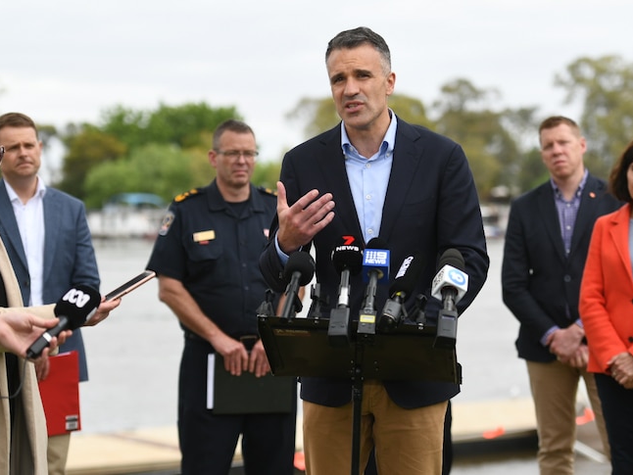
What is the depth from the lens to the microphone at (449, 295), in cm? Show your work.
Edges: (457, 250), (436, 346)
True size across the line of sight: about 32.7 cm
Apparent size = sqrt((457 - 436)^2 + (346 - 250)^2) = 98 px
Focal length: about 940 px
Distance from the camera = focal length * true size / apparent size = 940 * 32.7 / 98 = 313.7 cm
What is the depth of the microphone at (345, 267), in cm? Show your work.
Edges: (347, 235), (341, 345)
True size across the line of sight: about 37.7 cm
Apparent size = sqrt((347 - 341)^2 + (345 - 235)^2) = 110 px
Distance from the camera = focal length * true size / apparent size = 940 * 37.7 / 110 = 322.2 cm
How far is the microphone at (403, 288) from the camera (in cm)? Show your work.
Edges: (408, 256), (395, 326)
True size across the line of sight: about 25.0 cm
Apparent size = sqrt((408 - 395)^2 + (326 - 256)^2) = 71 px
Distance from the camera = focal length * true size / apparent size = 940 * 25.0 / 71 = 331.0 cm
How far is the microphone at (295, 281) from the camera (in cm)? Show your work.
Edges: (303, 250), (289, 318)
True size across the line of sight: about 24.9 cm
Apparent size = sqrt((303 - 289)^2 + (318 - 250)^2) = 69 px
Distance from the camera = focal length * true size / apparent size = 940 * 24.9 / 69 = 339.2 cm
